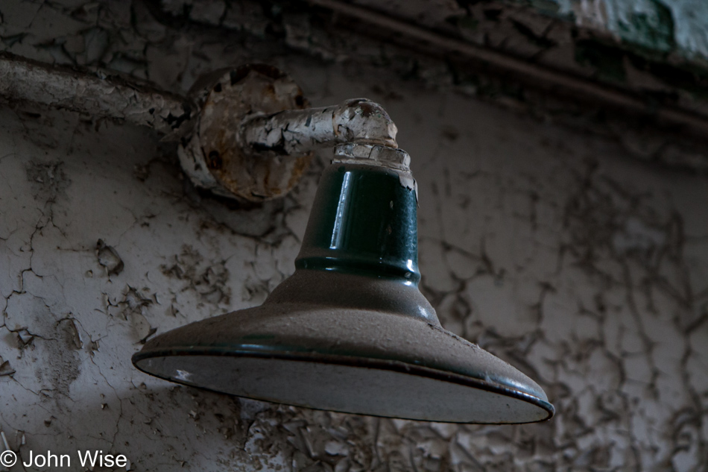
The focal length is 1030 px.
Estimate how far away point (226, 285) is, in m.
0.93
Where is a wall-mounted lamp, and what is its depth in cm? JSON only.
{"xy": [335, 275], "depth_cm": 68.4}
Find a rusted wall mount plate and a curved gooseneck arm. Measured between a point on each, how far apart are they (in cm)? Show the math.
Rusted wall mount plate: pixel (224, 137), depth: about 89.3 cm
Curved gooseneck arm: pixel (318, 128), depth: about 80.2 cm
Gap across the image: about 8.5 cm
Depth gap = 89.3 - 80.2 = 9.1 cm
Total distance = sqrt(gap across the image^2 + depth gap^2) = sqrt(8.5^2 + 9.1^2) = 12.5 cm
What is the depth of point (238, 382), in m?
0.76
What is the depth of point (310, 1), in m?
0.96
